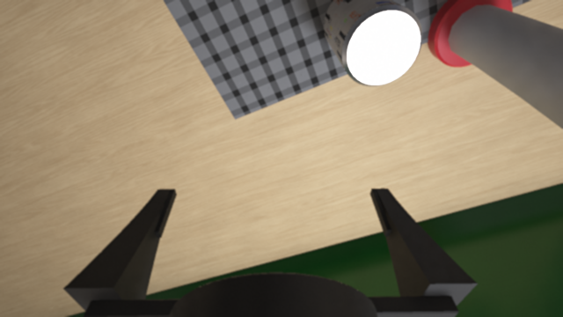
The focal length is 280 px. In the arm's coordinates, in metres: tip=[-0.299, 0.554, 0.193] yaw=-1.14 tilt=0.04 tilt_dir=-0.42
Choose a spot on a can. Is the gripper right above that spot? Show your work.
Can: pixel (373, 39)
Where the gripper would land: (267, 40)
Offset right in the picture ≈ 0.093 m
Offset up in the picture ≈ 0.032 m
Picture right, in the arm's axes = (cos(yaw), sin(yaw)) = (cos(-1.14), sin(-1.14)) = (0.418, -0.909)
Picture up, in the arm's axes = (-sin(yaw), cos(yaw)) = (0.909, 0.418)
Move = offset right × picture right + offset up × picture up = 0.093 × (0.418, -0.909) + 0.032 × (0.909, 0.418) = (0.068, -0.071) m
Target = tip + move = (-0.299, 0.554) + (0.068, -0.071) = (-0.231, 0.483) m
Length of the move = √(0.068² + (-0.071)²) = 0.098 m
Lined up (within 0.02 m)? 0.098 ≥ 0.02, so no
